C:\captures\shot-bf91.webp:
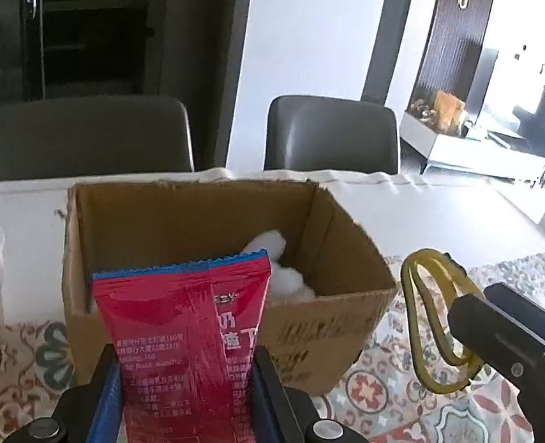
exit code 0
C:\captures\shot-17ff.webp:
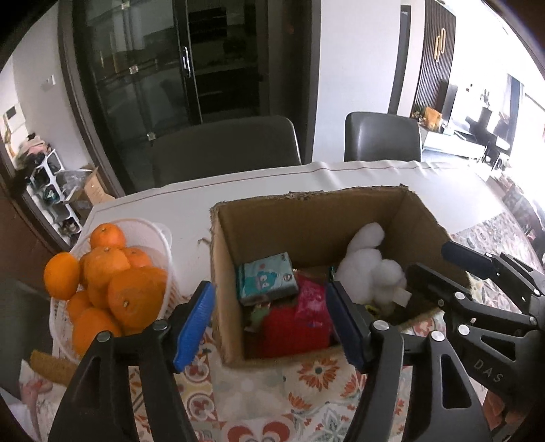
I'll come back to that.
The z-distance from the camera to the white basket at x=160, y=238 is 27.0 centimeters.
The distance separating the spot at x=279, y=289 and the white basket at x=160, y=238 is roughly 17.9 centimeters.
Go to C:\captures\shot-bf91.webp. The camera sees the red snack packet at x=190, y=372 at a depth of 10.3 centimeters.
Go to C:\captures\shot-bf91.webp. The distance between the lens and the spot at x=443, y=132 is 259.7 centimeters.
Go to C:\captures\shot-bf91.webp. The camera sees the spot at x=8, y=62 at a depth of 110.2 centimeters.
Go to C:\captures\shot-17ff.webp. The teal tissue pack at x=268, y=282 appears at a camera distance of 23.9 centimeters.
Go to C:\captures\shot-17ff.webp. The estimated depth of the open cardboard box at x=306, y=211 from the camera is 21.7 centimeters.
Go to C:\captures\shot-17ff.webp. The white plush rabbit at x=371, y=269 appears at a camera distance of 21.1 centimeters.
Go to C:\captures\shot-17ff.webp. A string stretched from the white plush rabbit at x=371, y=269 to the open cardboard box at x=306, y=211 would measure 9.8 centimeters.
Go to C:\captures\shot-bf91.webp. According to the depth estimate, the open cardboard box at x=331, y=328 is 27.2 centimeters from the camera.
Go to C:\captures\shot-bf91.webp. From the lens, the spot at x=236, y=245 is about 38.7 centimeters away.
